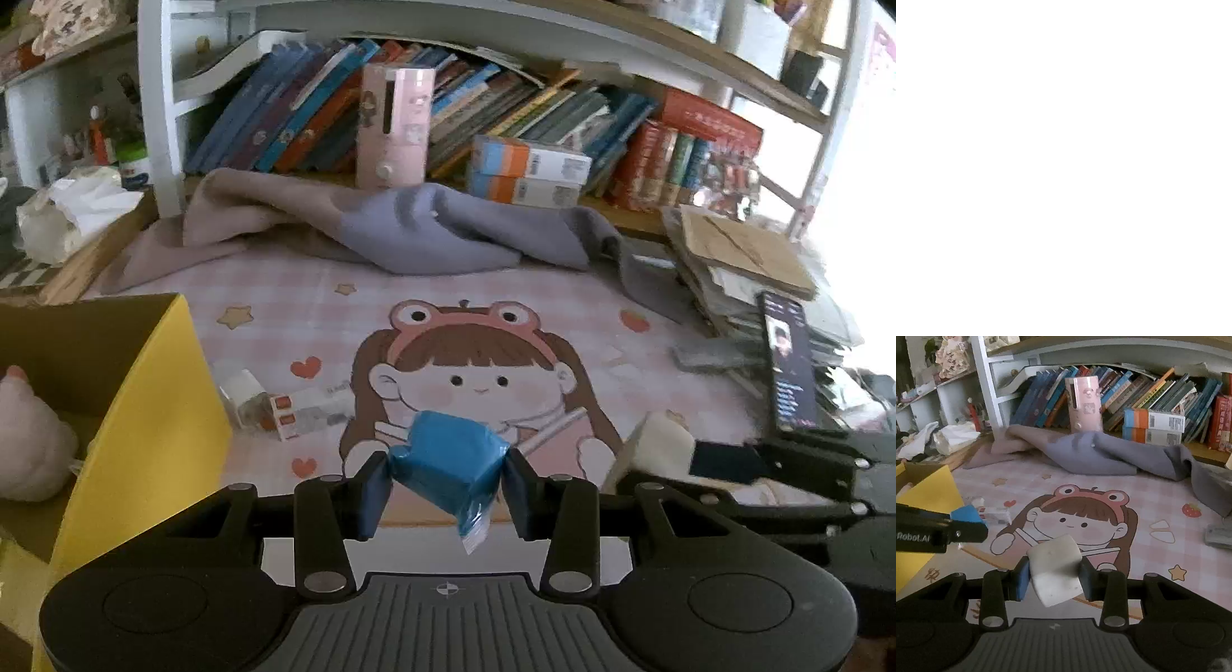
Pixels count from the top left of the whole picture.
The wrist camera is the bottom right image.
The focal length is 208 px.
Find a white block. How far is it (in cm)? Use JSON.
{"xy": [1055, 569], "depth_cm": 12.8}
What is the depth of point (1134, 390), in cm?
42.7
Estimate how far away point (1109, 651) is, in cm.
4.4
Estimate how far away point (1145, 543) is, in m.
0.268
